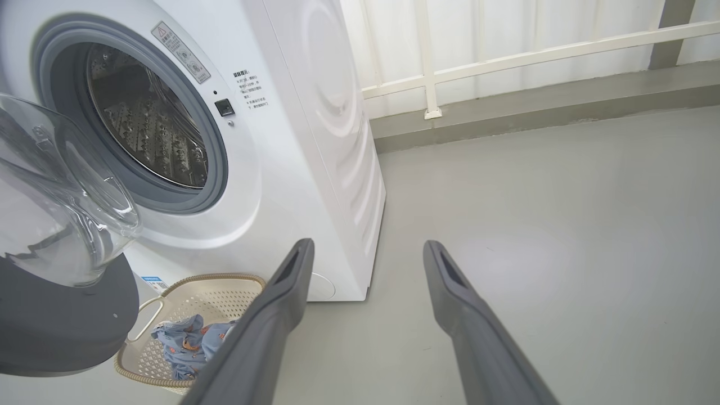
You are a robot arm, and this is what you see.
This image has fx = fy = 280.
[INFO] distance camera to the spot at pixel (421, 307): 542mm
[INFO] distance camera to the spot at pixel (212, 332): 485mm
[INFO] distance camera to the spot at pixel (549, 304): 478mm
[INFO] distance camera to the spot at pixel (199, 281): 613mm
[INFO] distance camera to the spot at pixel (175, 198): 528mm
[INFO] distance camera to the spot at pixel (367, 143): 695mm
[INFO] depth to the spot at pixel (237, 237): 513mm
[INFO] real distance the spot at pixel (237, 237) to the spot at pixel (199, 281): 197mm
